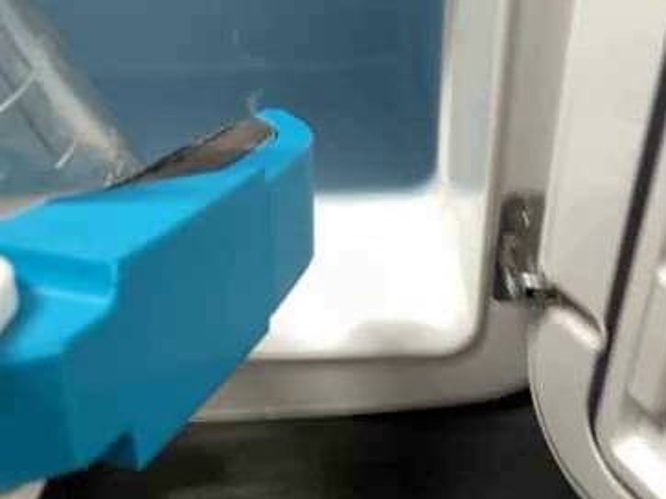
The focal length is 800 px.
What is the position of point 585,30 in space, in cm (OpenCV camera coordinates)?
(5.2, -4.5, 16.9)

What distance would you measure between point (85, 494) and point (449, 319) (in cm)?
11.6

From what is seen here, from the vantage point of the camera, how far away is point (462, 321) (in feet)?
0.759

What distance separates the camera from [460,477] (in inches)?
8.75

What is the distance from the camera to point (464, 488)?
0.219 metres

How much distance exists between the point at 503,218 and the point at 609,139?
0.044m

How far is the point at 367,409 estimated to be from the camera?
241 mm

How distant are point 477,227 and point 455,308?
0.031 metres

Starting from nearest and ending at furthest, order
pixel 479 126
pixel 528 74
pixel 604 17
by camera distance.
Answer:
pixel 604 17
pixel 528 74
pixel 479 126

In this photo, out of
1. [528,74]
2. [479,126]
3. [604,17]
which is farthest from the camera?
[479,126]

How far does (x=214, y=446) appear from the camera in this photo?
237mm

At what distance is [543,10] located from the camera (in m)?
0.179

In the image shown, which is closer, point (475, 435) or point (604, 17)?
point (604, 17)

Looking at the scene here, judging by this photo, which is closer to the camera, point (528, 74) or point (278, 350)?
point (528, 74)

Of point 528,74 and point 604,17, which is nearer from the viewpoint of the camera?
point 604,17

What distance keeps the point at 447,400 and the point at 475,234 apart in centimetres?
5.3

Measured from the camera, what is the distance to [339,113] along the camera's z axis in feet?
0.979

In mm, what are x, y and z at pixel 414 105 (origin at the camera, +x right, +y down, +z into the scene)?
(30, -52, 295)

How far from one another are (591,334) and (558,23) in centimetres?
7.1

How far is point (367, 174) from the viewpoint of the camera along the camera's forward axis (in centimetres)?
30.0

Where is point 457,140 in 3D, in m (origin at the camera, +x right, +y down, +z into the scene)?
(0.040, -0.035, 0.258)

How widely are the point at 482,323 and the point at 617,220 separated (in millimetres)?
63

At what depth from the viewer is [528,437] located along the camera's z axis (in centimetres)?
23.2
